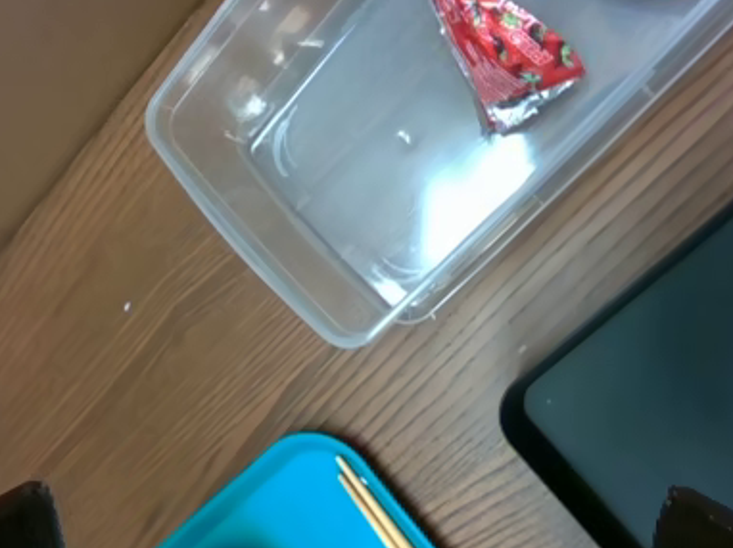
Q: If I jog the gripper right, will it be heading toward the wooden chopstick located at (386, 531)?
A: yes
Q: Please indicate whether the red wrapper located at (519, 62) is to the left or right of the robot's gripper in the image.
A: right
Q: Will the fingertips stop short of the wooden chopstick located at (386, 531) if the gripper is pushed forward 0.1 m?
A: yes
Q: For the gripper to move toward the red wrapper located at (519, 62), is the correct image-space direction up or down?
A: up
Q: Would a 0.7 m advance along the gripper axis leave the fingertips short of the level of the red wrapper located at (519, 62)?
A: no
